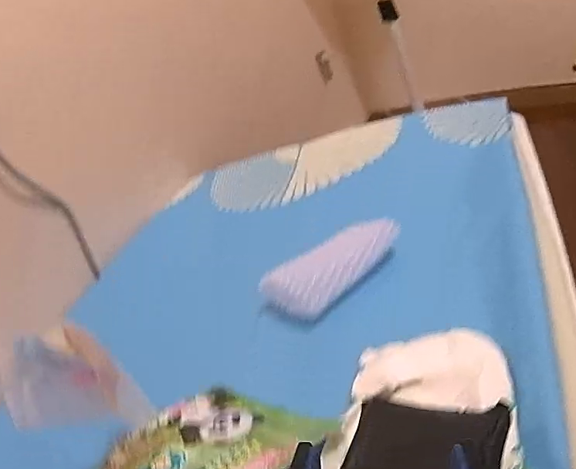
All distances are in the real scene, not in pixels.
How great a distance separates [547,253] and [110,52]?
597mm

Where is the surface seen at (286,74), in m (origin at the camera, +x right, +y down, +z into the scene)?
(-0.017, -0.383, 1.093)

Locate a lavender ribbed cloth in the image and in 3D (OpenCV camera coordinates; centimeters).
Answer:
(329, 275), at (2.6, 2.6, 30.3)

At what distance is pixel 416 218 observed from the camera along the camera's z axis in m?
0.358

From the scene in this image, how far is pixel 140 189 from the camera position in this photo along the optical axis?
0.627m

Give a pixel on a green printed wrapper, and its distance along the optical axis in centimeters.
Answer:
(199,461), 21.2 centimeters

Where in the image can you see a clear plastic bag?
(59, 375)

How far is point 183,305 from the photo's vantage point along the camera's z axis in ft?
1.294

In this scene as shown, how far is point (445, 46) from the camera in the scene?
1.403 meters

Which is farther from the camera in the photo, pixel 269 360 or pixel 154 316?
pixel 154 316

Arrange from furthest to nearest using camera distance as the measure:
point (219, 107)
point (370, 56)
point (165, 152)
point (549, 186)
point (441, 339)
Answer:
1. point (370, 56)
2. point (549, 186)
3. point (219, 107)
4. point (165, 152)
5. point (441, 339)

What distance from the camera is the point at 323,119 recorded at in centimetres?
125.8

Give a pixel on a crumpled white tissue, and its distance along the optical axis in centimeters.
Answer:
[438, 361], 21.6 centimeters

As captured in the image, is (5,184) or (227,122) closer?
(5,184)

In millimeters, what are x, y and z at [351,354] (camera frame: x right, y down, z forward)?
(35, 67, 257)

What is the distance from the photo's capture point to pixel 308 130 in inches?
45.64

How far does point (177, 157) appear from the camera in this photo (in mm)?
708

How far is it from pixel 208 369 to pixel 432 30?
1.406m

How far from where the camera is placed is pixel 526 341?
0.665 ft

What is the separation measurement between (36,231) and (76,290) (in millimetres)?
83

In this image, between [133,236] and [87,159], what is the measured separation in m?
0.120
